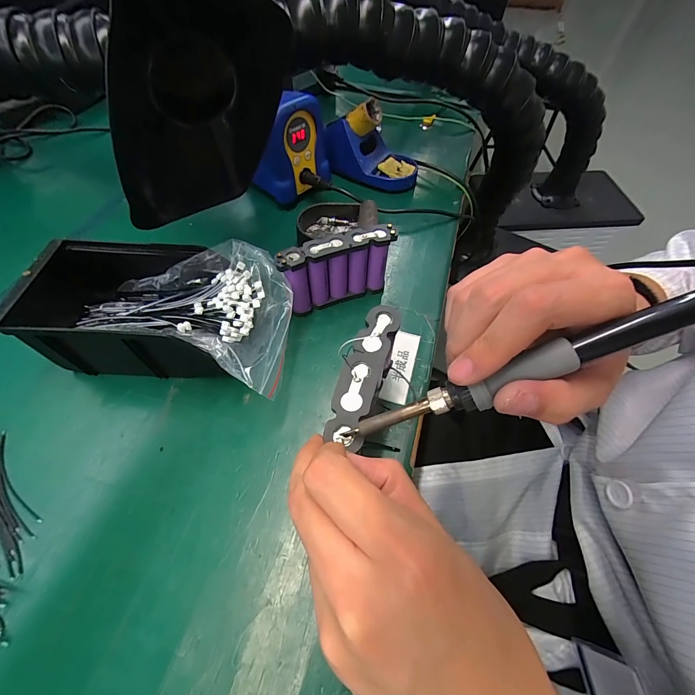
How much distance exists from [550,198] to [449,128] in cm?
54.9

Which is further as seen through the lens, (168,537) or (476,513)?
(476,513)

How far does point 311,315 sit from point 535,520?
32.0 centimetres

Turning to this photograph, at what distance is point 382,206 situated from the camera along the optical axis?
0.510 m

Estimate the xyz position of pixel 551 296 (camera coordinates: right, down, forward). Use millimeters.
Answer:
(83, -21, 136)

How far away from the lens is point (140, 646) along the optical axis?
0.212m

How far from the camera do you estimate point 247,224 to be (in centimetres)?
49.1

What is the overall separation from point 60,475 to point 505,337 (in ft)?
1.117

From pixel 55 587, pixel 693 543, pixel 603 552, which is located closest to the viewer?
pixel 693 543

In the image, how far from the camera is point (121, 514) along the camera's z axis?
25.1cm

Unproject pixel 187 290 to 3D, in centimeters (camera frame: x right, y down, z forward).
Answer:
(-15.6, -5.6, 32.1)

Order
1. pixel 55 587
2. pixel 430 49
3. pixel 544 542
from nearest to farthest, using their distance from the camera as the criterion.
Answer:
pixel 55 587
pixel 544 542
pixel 430 49

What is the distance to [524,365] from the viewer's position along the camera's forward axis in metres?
0.151

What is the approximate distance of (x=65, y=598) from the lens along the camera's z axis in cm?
22.3

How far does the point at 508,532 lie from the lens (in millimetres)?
357

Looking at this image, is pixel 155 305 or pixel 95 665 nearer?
pixel 95 665

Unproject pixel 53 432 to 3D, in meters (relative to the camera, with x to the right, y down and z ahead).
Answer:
(-0.252, 0.073, 0.283)

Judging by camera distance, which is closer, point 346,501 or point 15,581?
point 346,501

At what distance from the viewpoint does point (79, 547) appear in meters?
0.239

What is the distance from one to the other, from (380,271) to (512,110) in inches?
14.39

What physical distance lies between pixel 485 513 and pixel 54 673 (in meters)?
0.365

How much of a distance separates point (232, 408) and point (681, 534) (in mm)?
331

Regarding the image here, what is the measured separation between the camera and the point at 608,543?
11.07 inches
